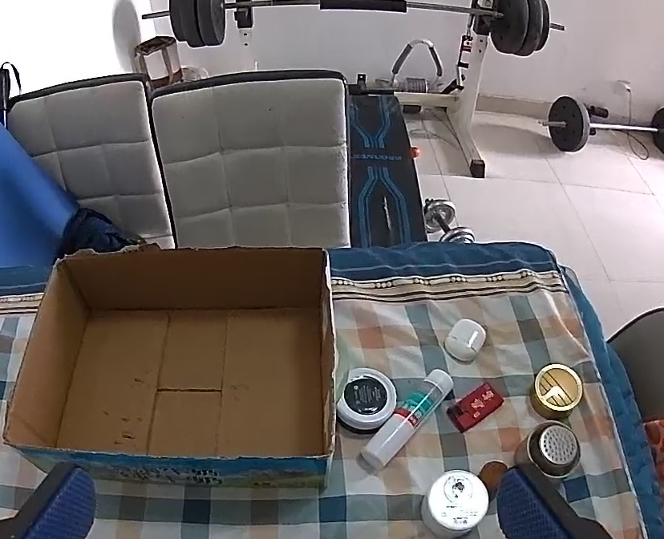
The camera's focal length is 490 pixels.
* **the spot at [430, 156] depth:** 2.2 m
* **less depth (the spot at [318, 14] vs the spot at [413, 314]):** the spot at [413, 314]
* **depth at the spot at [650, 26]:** 2.0 m
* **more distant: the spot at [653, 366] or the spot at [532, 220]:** the spot at [532, 220]
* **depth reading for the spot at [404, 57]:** 2.1 m
